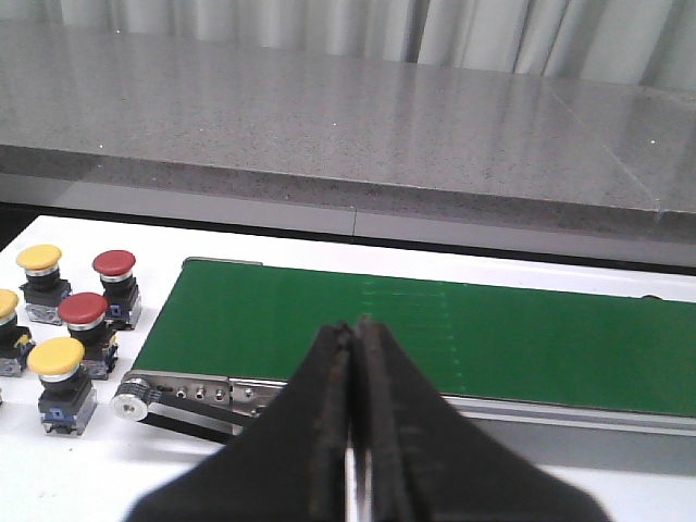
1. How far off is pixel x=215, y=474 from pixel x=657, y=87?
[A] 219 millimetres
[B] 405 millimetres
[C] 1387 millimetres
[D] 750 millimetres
C
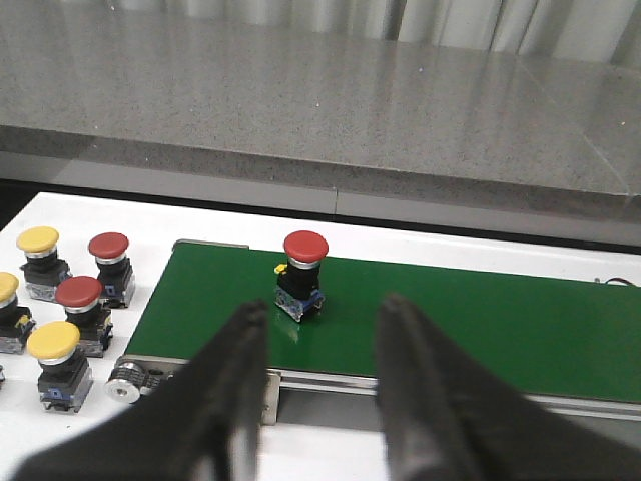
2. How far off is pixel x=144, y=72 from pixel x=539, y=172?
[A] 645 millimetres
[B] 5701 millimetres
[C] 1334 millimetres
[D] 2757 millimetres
A
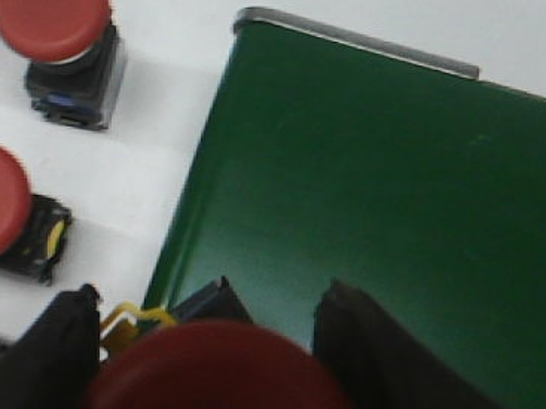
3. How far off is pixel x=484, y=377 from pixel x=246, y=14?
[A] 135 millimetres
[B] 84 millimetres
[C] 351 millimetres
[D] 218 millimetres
A
